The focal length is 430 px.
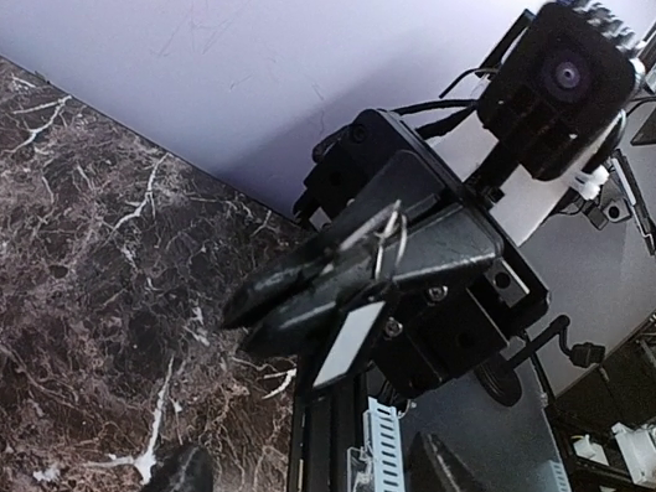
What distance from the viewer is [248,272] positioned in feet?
1.559

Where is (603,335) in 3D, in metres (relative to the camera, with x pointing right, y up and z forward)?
(0.857, -0.279, 1.117)

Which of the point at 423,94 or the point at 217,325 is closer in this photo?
the point at 217,325

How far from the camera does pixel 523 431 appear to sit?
0.565 meters

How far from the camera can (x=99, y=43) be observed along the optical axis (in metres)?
0.538

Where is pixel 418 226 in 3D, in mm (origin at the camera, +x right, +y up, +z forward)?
(26, 6, 119)

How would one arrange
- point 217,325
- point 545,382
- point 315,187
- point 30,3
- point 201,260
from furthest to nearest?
point 545,382
point 30,3
point 201,260
point 217,325
point 315,187

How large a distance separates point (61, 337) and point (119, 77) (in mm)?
461

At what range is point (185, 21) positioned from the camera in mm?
528

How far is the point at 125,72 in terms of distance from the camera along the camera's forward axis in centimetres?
56.5

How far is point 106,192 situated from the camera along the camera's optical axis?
1.375 ft

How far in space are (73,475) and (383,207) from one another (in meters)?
0.252

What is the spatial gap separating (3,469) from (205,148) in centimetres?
54.0

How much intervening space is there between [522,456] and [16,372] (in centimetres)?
60.8

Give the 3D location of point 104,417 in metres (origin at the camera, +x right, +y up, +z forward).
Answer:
(-0.154, -0.121, 0.253)

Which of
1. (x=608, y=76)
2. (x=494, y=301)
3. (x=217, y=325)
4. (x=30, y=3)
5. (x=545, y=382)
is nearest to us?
(x=608, y=76)

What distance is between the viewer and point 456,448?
0.452 meters

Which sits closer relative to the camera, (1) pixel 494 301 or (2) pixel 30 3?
(1) pixel 494 301

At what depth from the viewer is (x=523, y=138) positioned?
115 mm

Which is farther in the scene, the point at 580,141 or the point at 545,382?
the point at 545,382

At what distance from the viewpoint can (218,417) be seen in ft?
1.030

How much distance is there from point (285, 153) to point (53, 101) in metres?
0.354

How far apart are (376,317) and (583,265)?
3.540ft
